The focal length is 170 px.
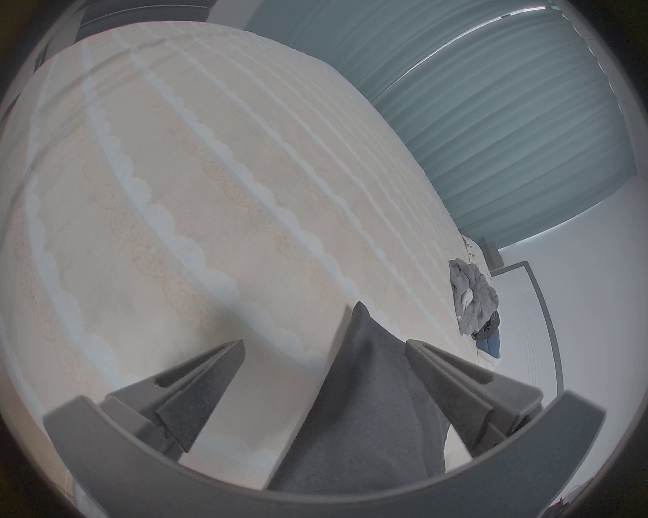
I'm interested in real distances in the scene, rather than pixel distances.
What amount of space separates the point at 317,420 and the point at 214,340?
9.0 centimetres

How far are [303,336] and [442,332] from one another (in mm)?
315

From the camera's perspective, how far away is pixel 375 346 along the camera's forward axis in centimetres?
14.3

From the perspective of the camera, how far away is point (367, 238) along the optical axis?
21.2 cm

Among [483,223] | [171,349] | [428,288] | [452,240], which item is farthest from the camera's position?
[483,223]

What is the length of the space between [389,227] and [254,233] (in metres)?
0.21

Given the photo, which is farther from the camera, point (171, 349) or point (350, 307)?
point (350, 307)

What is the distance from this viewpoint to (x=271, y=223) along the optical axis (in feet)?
0.44

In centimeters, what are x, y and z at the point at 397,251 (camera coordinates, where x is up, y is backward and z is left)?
(1.2, -25.5, -11.3)

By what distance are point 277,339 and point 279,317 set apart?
0.01m

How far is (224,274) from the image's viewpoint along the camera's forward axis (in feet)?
0.33

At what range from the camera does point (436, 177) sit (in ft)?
3.92

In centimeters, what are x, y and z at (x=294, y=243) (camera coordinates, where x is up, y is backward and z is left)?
(1.2, -14.2, 2.3)

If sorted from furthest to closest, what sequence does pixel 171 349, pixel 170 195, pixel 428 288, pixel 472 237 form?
pixel 472 237, pixel 428 288, pixel 170 195, pixel 171 349

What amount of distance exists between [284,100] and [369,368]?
36.3 cm

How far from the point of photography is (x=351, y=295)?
163 mm

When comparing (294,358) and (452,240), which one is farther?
(452,240)

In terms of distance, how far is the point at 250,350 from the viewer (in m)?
0.09

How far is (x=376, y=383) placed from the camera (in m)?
0.12

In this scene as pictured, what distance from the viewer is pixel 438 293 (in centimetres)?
32.5

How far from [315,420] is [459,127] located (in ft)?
5.41

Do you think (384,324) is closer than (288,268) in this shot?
No

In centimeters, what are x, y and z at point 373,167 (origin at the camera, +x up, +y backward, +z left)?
(18.4, -32.1, -10.1)
